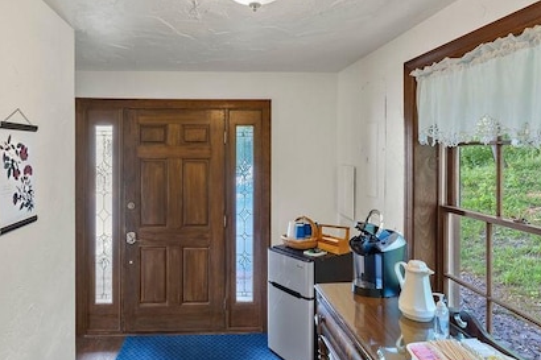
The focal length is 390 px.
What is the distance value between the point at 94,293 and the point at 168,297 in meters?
0.64

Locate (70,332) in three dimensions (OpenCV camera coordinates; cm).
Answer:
(-112, 86, 215)

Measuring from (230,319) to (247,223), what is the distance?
2.82ft

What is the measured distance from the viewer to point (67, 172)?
210 cm

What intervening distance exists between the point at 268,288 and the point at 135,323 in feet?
4.04

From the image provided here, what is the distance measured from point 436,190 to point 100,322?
287cm

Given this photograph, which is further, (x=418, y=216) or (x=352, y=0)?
(x=418, y=216)

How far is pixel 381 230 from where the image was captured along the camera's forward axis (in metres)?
2.20

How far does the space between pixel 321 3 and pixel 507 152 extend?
3.52 feet

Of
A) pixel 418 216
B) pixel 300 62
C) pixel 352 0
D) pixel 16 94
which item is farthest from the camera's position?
pixel 300 62

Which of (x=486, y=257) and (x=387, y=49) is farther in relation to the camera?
(x=387, y=49)

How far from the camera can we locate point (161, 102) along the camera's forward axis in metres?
3.29

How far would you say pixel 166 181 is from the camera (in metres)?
3.35

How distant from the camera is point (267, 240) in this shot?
3.49 metres

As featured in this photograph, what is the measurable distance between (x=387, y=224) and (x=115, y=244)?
223 cm

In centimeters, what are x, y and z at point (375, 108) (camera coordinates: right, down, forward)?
(73, -50, 280)

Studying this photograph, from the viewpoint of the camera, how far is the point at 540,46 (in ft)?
4.66

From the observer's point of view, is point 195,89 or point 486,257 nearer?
point 486,257

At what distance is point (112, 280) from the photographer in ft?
11.0

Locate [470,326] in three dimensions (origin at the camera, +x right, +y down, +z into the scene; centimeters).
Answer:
(80, 59, 169)

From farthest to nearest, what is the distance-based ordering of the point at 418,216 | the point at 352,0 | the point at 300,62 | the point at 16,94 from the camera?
1. the point at 300,62
2. the point at 418,216
3. the point at 352,0
4. the point at 16,94

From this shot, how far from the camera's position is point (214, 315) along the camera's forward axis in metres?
3.47

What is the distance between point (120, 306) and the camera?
132 inches
